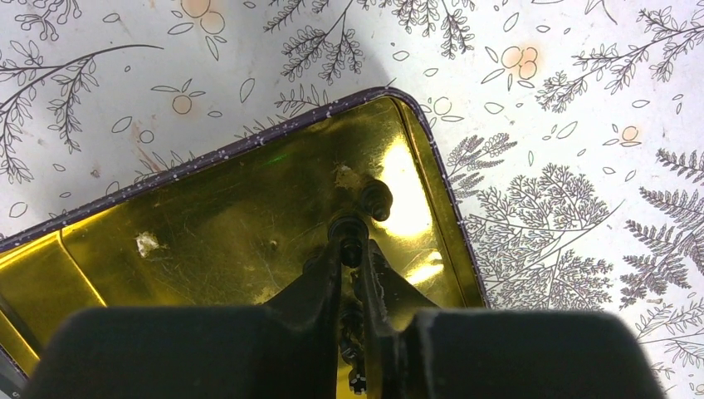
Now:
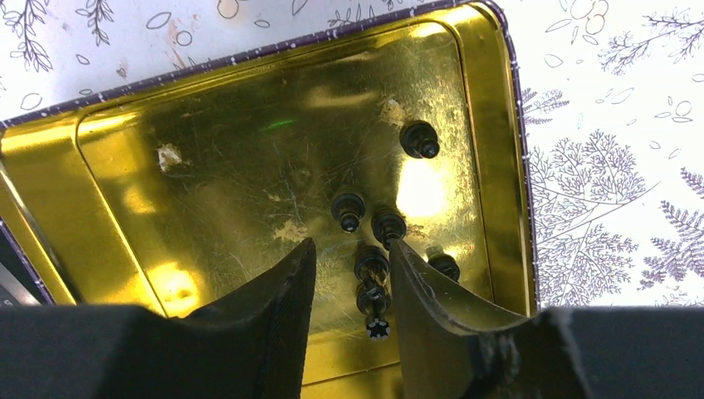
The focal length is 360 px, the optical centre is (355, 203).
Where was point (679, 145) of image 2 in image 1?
[633, 168]
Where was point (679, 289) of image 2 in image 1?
[663, 302]
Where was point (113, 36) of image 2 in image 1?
[83, 144]
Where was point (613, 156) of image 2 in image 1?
[570, 186]
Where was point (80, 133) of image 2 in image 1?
[65, 234]
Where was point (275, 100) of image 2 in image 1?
[235, 181]
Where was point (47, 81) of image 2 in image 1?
[30, 190]
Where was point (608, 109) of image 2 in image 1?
[557, 143]
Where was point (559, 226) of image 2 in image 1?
[530, 257]
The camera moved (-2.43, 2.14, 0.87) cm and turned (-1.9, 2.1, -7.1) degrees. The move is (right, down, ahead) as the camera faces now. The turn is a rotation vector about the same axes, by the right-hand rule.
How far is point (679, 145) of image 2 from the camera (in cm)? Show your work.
Same point in image 1: (633, 168)
Lens distortion: small
With the camera's turn undone = (633, 168) rotated by (1.9, -2.1, 7.1) degrees = (616, 190)
Disparity in x = 616 - 679 = -63 px
Pixels from centre = 616 - 355 = 261 px
Depth = (focal length * move right - pixels from centre * move ahead) / disparity = (360 * (-2.43) - 261 * 0.87) / (-63) = (-874.8 - 227.07) / (-63) = -1101.87 / (-63) = 17.5 cm
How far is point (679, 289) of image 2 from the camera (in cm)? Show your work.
Same point in image 1: (663, 302)
Lens distortion: small
With the camera's turn undone = (663, 302) rotated by (1.9, -2.1, 7.1) degrees = (625, 322)
Disparity in x = 625 - 679 = -54 px
Pixels from centre = 625 - 355 = 270 px
Depth = (focal length * move right - pixels from centre * move ahead) / disparity = (360 * (-2.43) - 270 * 0.87) / (-54) = (-874.8 - 234.9) / (-54) = -1109.7 / (-54) = 20.6 cm
